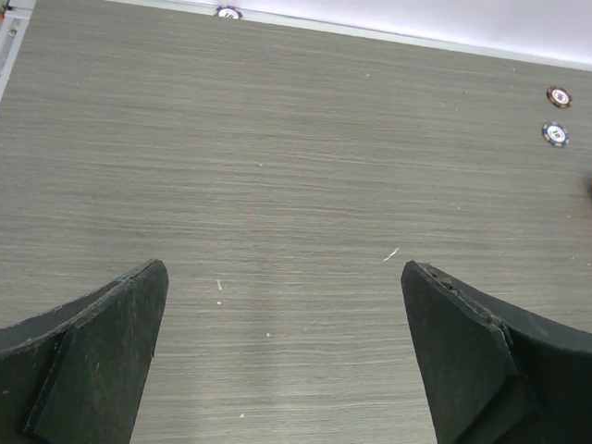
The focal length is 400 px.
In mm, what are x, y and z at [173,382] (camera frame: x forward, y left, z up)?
(348, 107, -140)

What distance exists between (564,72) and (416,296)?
2.201ft

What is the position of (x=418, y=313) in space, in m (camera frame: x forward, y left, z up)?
(0.134, -0.041, -0.031)

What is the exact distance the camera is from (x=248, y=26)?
0.538 meters

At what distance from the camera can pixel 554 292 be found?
1.490ft

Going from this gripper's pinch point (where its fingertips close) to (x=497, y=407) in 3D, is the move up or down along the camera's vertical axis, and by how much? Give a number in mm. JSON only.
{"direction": "down", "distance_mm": 21}

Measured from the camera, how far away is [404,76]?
0.553m

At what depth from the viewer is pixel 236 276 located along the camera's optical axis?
39.6cm

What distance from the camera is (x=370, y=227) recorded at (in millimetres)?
446

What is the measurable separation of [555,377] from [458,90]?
0.571 m

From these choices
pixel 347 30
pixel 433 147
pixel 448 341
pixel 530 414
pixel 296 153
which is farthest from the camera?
pixel 347 30

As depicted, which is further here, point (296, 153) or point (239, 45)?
point (239, 45)

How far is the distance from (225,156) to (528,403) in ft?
1.346

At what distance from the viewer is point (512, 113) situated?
1.845 ft

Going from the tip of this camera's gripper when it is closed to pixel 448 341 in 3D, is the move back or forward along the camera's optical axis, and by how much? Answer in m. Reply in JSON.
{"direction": "back", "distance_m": 0.041}

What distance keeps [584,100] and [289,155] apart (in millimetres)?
481

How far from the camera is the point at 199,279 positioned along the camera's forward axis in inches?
15.27

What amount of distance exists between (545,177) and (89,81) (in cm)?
58.1

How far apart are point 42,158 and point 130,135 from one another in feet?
0.296

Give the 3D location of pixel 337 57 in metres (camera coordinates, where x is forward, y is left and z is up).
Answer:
(0.545, -0.056, 0.224)

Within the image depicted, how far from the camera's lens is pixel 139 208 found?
0.406m

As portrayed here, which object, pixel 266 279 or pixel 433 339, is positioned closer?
pixel 433 339

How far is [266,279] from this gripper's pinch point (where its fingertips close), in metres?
0.255

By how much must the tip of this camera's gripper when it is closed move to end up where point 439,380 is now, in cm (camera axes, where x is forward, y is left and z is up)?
(-3.4, -4.4, -2.7)

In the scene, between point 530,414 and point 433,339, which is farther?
point 433,339

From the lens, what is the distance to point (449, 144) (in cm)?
51.6

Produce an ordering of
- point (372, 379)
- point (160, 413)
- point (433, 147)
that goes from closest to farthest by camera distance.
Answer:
point (160, 413), point (372, 379), point (433, 147)
